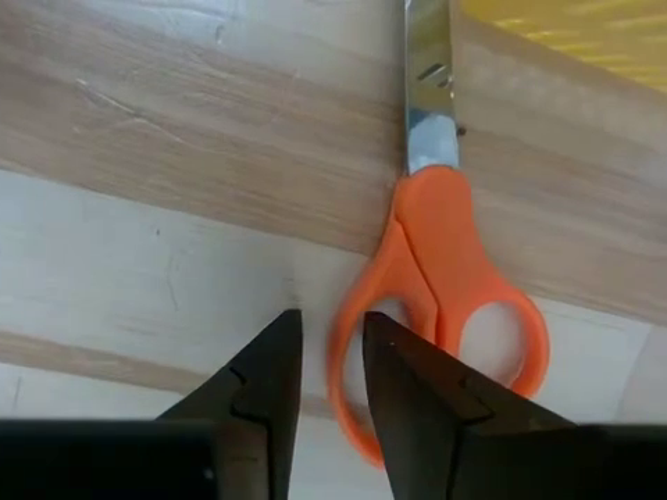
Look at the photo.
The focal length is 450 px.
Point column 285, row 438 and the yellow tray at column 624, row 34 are 4.5 in apart.
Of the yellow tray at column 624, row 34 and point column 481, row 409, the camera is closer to point column 481, row 409.
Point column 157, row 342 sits 4.0 in from the camera.
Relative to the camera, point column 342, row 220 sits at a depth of 4.2 in.
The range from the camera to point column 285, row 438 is 3.0 in.
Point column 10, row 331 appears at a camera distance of 3.7 in.
